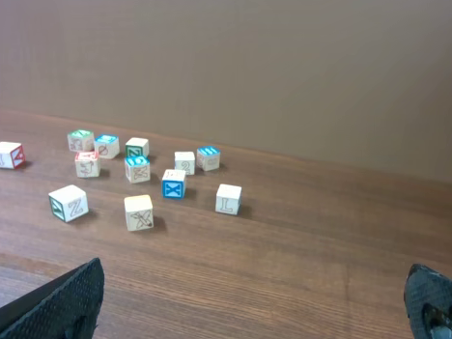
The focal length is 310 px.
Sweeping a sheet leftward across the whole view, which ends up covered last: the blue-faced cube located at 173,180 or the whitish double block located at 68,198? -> the whitish double block
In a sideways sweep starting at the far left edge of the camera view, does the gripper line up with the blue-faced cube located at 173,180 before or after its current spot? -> before
